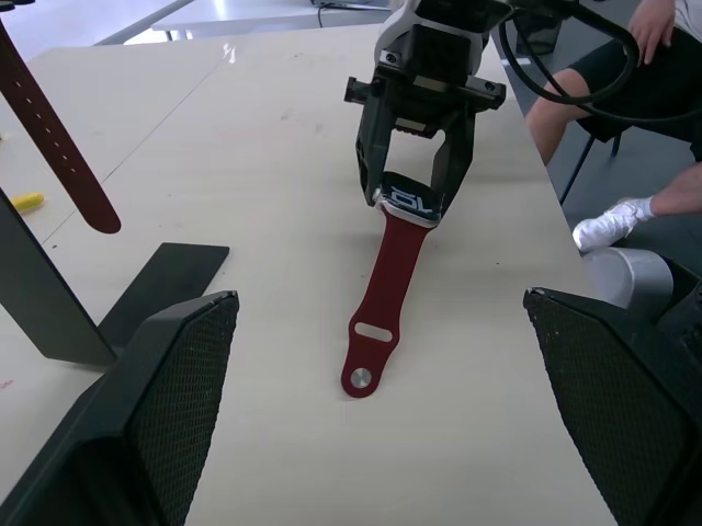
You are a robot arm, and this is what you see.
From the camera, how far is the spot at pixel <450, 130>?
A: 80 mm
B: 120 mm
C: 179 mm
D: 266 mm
D: 266 mm

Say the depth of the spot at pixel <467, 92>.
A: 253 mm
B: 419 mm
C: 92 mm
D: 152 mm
A: 253 mm

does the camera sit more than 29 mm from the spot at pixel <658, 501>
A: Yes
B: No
A: Yes

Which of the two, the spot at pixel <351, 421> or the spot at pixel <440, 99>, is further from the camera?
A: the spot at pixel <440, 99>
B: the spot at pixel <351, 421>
A: the spot at pixel <440, 99>

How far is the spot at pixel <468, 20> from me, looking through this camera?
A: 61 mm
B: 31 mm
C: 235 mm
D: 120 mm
C: 235 mm

